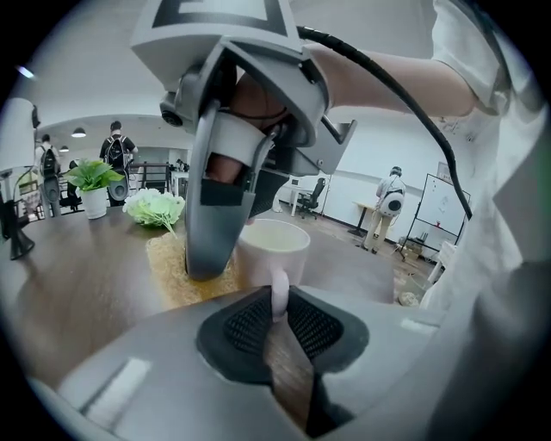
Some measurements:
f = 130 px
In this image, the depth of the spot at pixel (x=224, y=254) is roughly 0.092 metres.
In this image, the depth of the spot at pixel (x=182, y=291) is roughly 0.089 metres.
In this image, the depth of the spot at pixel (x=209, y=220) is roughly 0.071 metres.
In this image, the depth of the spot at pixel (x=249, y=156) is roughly 0.074 metres.
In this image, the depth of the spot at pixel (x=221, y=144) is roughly 0.059 metres.
